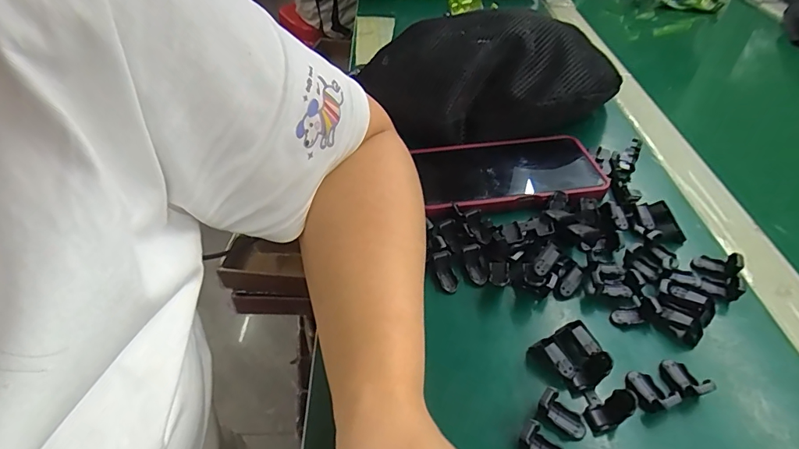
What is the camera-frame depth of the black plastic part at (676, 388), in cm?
25.4
